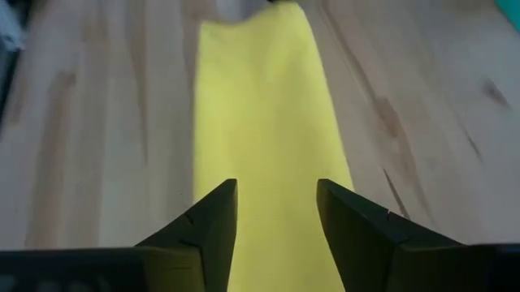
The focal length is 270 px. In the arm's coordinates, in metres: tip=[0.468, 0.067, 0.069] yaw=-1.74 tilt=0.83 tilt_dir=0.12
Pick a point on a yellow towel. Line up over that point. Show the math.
Yellow towel: pixel (268, 141)
Spot straight below the gripper: (308, 219)
Error right in the image ≈ -0.025 m
Error up in the image ≈ 0.059 m
Image right, in the arm's axes = (cos(yaw), sin(yaw)) = (cos(-1.74), sin(-1.74)) = (-0.168, -0.986)
Image up, in the arm's axes = (-sin(yaw), cos(yaw)) = (0.986, -0.168)
Move = error right * image right + error up * image up = -0.025 * (-0.168, -0.986) + 0.059 * (0.986, -0.168) = (0.062, 0.015) m
Goal = tip + move = (0.468, 0.067) + (0.062, 0.015) = (0.530, 0.082) m
Distance to move = sqrt(0.062^2 + 0.015^2) = 0.064 m
Lined up before moving (within 0.02 m)? 0.064 >= 0.02, so no
